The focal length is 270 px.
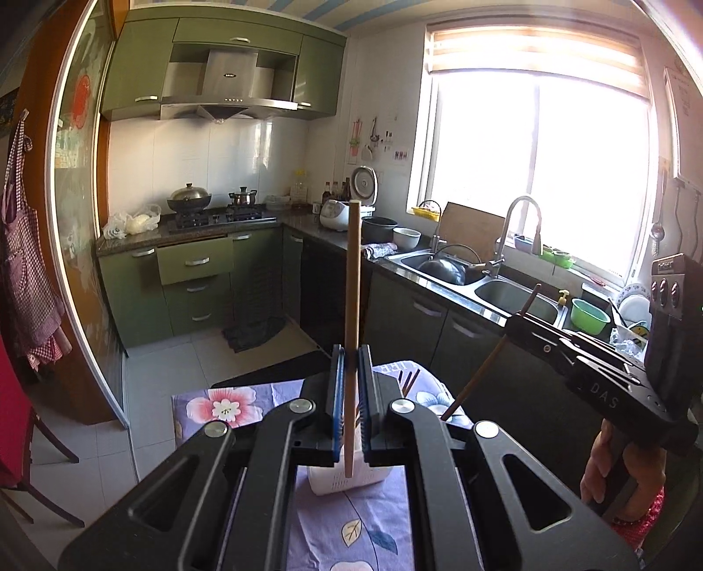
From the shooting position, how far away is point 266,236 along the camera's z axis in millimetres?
1727

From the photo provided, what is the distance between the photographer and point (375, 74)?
1.524 meters

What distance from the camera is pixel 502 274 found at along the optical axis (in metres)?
1.199

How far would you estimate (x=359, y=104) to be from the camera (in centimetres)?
171.3

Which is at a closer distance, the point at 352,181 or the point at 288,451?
the point at 288,451

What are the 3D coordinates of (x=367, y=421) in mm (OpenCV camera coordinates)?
(6, 43, 79)

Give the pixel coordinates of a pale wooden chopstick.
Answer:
[353,308]

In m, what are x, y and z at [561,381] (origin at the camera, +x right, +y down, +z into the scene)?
(0.645, 0.285, 0.598)

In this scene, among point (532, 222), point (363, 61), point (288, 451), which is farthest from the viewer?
point (363, 61)

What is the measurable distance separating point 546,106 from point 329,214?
1440mm

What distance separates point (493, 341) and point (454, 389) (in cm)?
28.0

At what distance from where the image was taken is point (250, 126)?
5.972ft

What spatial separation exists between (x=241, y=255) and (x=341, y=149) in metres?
1.126

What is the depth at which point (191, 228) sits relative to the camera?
4.759 feet

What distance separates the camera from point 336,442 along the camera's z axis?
0.071 metres

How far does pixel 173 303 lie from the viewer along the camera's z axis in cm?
147.2

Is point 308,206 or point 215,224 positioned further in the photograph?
point 308,206

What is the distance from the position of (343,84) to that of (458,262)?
5.442 feet
